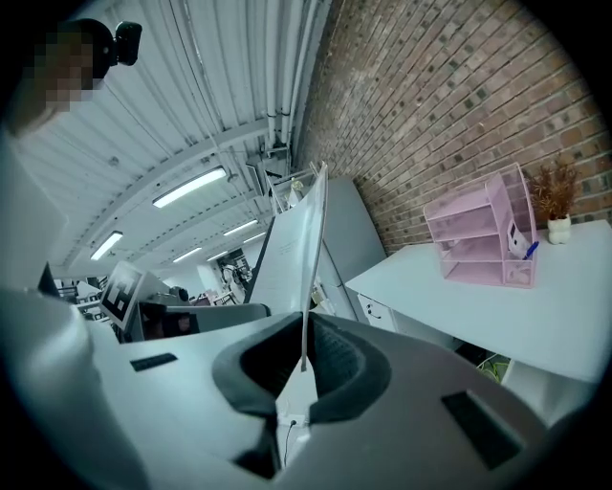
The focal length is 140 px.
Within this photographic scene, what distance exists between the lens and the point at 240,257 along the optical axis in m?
3.820

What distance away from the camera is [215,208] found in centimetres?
310.7

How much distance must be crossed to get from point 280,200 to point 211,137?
110.4cm

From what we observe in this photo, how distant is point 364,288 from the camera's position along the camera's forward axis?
722 mm

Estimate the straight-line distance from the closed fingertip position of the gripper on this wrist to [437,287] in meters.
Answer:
0.580

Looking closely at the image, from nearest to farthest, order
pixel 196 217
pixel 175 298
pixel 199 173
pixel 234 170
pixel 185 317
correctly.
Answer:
1. pixel 185 317
2. pixel 175 298
3. pixel 199 173
4. pixel 234 170
5. pixel 196 217

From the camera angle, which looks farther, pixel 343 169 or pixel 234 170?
pixel 234 170

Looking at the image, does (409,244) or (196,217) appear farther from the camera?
(196,217)

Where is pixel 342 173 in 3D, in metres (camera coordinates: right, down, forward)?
(0.368, -0.705, 1.336)

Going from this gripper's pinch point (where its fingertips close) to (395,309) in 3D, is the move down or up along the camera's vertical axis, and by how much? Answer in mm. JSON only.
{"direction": "down", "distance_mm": 186}

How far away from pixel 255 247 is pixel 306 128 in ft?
10.240

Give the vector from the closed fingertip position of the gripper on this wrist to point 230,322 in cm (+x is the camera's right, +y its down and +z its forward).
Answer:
(-6.0, 1.7, 0.6)

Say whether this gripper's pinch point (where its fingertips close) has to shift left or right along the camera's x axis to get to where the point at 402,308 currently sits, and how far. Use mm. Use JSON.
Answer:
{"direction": "right", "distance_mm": 351}

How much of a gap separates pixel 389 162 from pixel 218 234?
4.092 meters

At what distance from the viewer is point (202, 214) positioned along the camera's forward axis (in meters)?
3.038

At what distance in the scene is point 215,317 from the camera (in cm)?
10.8

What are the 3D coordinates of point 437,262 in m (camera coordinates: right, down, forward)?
(0.618, 0.087, 0.537)

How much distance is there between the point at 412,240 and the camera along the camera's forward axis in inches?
35.57

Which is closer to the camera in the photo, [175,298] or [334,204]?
[175,298]

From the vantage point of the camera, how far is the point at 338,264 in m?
1.062

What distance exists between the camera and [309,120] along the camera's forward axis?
4.404ft

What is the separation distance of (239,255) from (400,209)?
3.896 m

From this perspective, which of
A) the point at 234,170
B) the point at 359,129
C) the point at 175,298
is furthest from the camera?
the point at 234,170

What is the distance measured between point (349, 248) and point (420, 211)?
1.830 ft

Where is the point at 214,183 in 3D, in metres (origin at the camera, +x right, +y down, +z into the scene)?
(-1.749, -1.169, 2.381)

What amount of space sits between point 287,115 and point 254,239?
3.143 m

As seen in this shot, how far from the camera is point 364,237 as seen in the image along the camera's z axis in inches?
44.32
